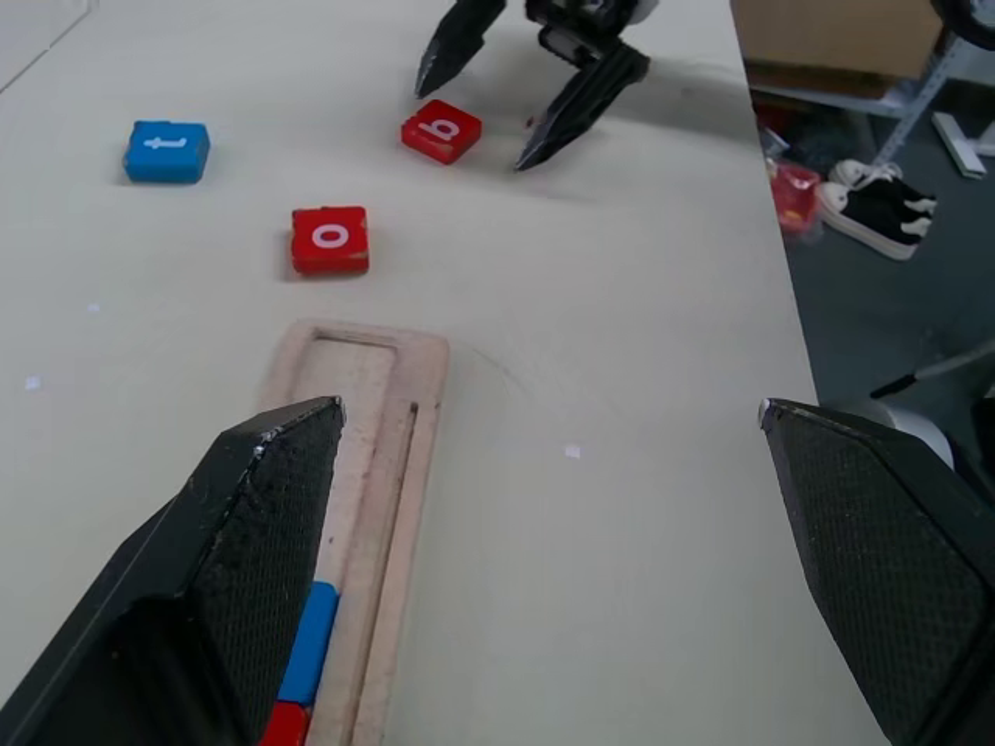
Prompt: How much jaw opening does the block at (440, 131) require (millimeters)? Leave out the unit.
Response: 32

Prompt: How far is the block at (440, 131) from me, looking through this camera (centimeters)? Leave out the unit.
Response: 29.9

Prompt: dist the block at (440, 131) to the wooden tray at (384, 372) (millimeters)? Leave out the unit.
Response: 142

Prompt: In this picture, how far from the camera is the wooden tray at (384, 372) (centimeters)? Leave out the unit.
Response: 22.4

